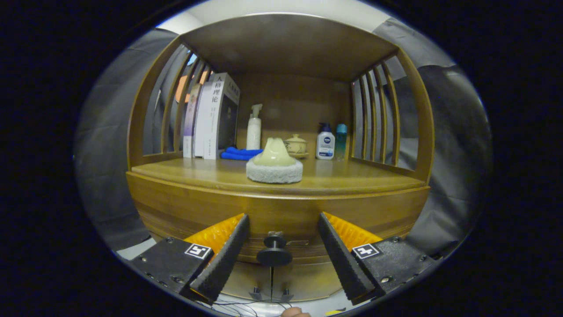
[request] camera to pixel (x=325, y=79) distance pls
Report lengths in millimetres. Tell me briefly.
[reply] The scene depth at pixel (x=325, y=79) is 461 mm.
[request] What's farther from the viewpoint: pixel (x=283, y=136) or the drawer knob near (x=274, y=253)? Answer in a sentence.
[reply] Between pixel (x=283, y=136) and the drawer knob near (x=274, y=253), the more distant from the lens is pixel (x=283, y=136).
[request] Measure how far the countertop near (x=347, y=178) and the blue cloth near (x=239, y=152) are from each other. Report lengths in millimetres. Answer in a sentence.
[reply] The actual distance between the countertop near (x=347, y=178) and the blue cloth near (x=239, y=152) is close to 259 mm.
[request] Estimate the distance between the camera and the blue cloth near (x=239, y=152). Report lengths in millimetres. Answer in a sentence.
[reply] The camera is separated from the blue cloth near (x=239, y=152) by 342 mm.
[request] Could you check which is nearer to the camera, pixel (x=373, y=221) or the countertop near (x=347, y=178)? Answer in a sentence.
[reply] Between pixel (x=373, y=221) and the countertop near (x=347, y=178), the lens is nearest to pixel (x=373, y=221).
